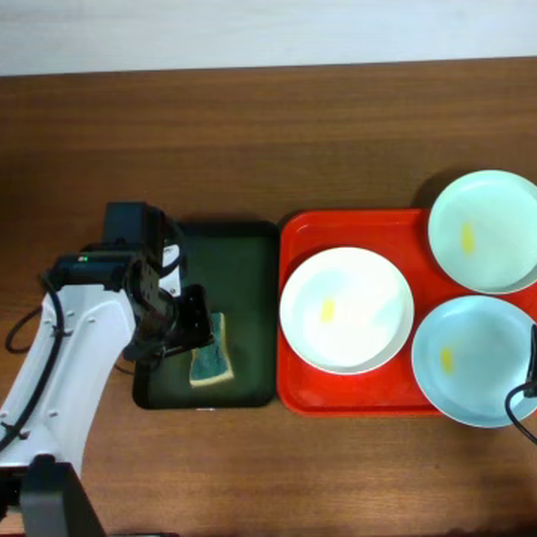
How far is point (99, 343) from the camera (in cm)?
52.7
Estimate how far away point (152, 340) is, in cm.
71.5
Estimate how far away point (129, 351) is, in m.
0.75
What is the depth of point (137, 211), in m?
0.67
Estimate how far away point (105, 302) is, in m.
0.55
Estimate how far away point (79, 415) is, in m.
0.48
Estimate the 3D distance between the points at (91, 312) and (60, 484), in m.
0.16
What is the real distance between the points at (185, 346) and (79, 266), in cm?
19.5
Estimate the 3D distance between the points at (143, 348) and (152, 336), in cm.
5.4
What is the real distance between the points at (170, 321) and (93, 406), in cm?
20.8
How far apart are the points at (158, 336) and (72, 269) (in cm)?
15.1
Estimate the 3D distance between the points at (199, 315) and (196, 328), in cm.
1.5
